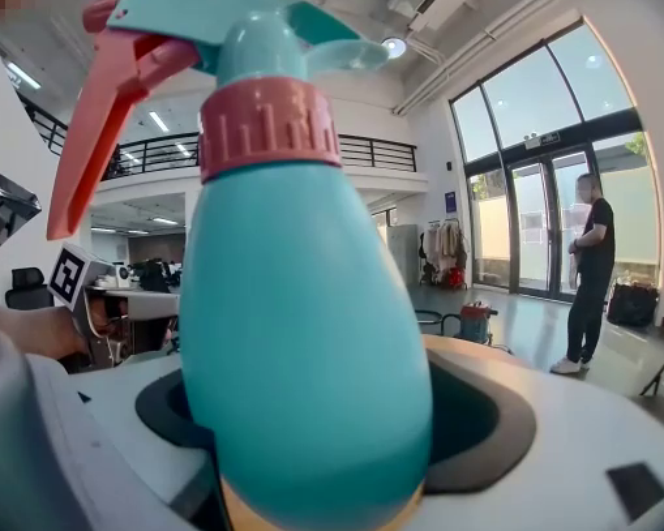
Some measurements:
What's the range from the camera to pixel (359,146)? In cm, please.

397.8 cm

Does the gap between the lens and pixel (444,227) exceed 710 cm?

No

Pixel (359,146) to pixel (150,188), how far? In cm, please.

435.4 cm

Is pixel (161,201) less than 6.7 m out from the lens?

Yes

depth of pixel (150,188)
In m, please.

2.674 m

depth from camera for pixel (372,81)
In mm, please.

3758 mm

